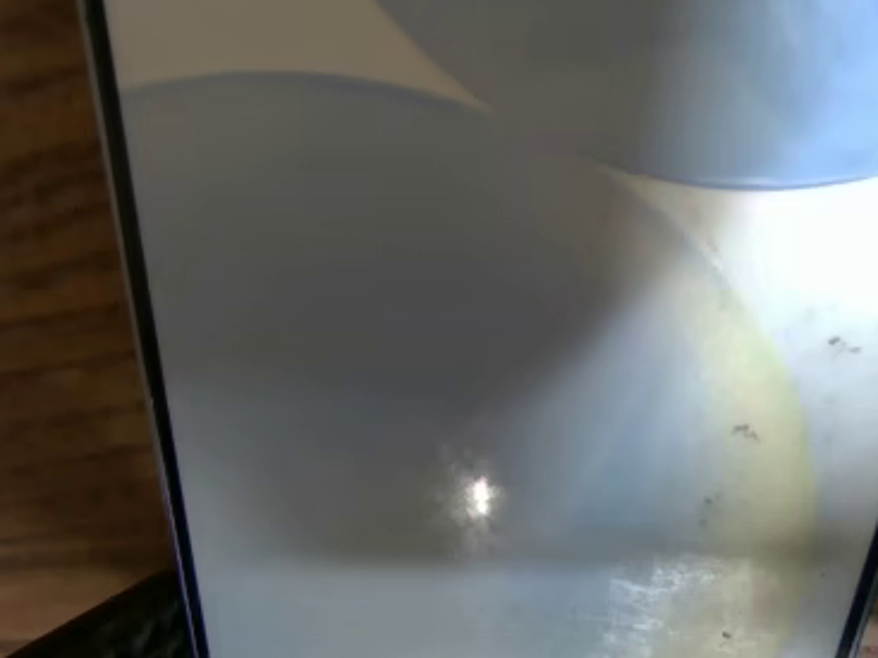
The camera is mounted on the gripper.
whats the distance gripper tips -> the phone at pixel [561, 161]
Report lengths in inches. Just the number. 2.2
